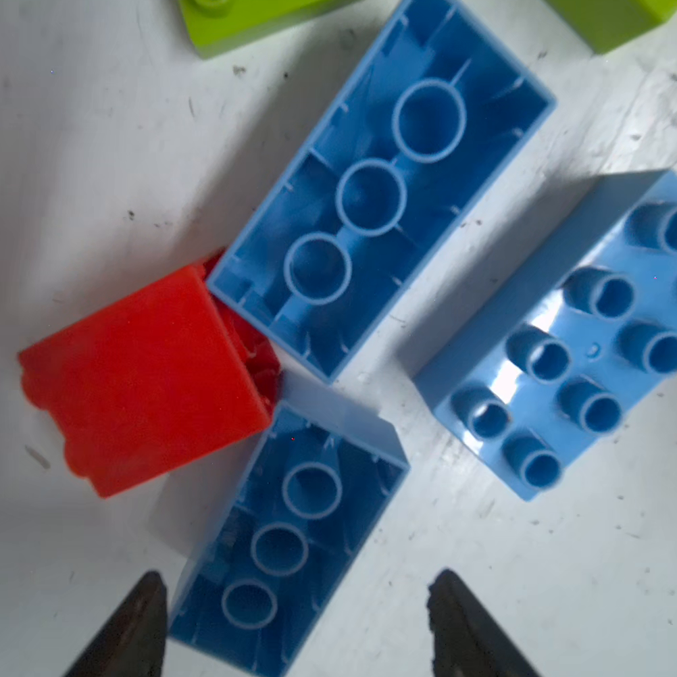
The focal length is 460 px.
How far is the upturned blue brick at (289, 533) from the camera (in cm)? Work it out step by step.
Physical span ≈ 2.9 cm
Edge pixels: (232, 504), (349, 564)
Span in the image = √((349 − 232)² + (564 − 504)²) = 131 px
Distance from the camera = focal length × physical span ÷ span in the image = 460 × 2.9 ÷ 131 = 10.2 cm
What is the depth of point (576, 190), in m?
0.105
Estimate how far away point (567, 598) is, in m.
0.132
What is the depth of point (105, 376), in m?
0.086
